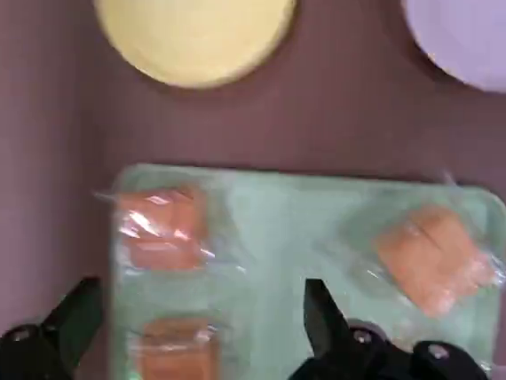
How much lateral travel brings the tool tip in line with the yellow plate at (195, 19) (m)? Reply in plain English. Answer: I need to move sideways to line up with the yellow plate at (195, 19), and the move is 0.022 m left.
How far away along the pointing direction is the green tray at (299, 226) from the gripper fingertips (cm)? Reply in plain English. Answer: Along the tool axis, the green tray at (299, 226) sits beyond the tool tip by 19.3 cm.
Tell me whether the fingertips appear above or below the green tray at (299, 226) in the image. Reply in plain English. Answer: The fingertips appear below the green tray at (299, 226) in the image.
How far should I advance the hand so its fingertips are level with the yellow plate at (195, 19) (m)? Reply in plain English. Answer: The approach depth from the fingertips to the yellow plate at (195, 19) is about 0.202 m.
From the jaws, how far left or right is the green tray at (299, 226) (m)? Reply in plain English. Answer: Lining my fingers up with the green tray at (299, 226) takes a sideways move of 0.082 m right.
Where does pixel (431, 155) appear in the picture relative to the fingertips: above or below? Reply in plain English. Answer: In the picture, pixel (431, 155) is above the fingertips.
